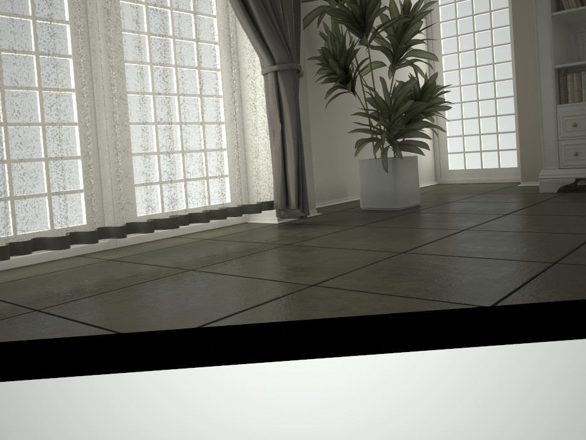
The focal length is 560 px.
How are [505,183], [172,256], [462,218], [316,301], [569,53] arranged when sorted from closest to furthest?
[316,301] < [172,256] < [462,218] < [569,53] < [505,183]

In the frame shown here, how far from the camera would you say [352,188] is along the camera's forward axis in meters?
4.72

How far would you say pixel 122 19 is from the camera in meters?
2.64

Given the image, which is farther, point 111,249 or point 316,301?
point 111,249

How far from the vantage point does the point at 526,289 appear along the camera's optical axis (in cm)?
161

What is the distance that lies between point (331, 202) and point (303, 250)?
6.63 ft

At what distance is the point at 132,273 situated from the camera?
88.8 inches

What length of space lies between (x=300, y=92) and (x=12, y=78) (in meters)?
1.91

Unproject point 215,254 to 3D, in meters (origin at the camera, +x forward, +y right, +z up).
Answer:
(2.57, -0.35, -0.15)

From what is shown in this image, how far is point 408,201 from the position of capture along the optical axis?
387cm

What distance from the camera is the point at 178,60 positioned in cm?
284

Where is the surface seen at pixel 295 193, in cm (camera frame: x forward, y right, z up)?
(316, 1, 15)

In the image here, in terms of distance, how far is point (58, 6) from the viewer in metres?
2.40

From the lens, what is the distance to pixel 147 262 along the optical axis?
249 centimetres

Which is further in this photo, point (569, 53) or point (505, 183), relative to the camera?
point (505, 183)

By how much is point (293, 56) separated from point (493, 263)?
6.05 ft

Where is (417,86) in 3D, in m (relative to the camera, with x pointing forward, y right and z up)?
(3.90, 0.88, 0.95)

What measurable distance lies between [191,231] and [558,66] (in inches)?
115

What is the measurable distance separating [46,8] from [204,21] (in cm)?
93

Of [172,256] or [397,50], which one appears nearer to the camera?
[172,256]

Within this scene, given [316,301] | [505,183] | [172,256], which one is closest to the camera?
[316,301]

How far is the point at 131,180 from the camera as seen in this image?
2.72 m

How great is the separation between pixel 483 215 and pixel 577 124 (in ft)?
4.76
